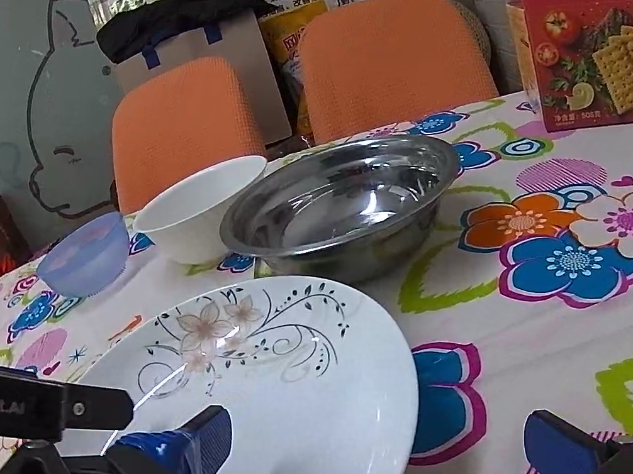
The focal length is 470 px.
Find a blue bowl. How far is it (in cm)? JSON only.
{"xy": [87, 262], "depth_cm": 33.0}
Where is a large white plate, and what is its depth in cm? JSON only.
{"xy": [311, 367], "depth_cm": 20.1}
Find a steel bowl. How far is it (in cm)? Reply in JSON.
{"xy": [342, 214], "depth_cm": 29.8}
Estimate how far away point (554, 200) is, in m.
0.28
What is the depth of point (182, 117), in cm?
84.1
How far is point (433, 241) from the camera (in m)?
0.28
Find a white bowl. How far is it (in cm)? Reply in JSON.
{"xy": [192, 231], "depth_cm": 29.7}
